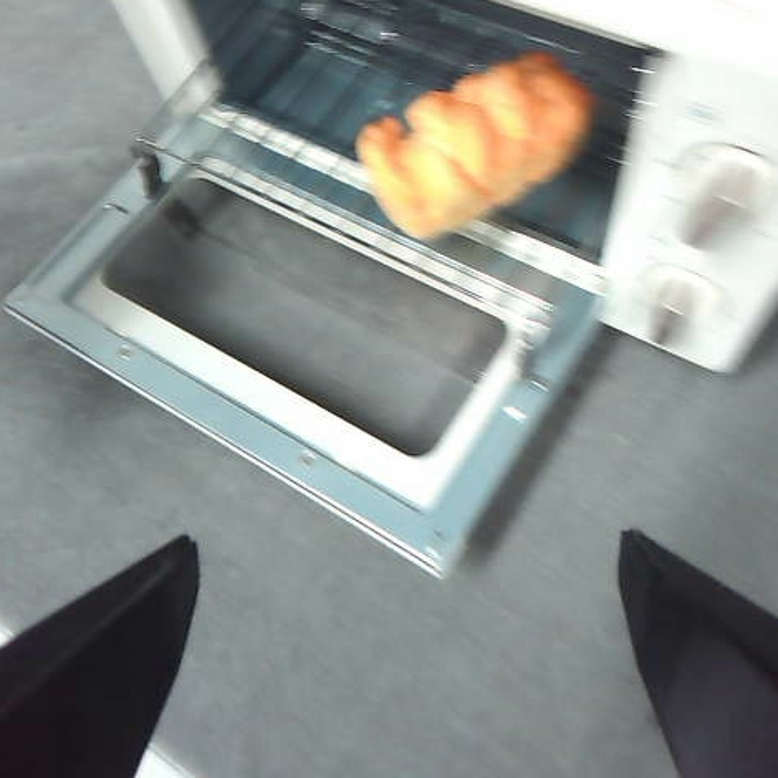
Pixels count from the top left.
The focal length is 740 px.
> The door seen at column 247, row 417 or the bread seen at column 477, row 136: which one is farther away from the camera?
The door.
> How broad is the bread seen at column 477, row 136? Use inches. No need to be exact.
2 inches.
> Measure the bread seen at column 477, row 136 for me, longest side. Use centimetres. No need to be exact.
11 centimetres.
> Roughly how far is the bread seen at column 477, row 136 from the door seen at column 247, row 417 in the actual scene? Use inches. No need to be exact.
7 inches.
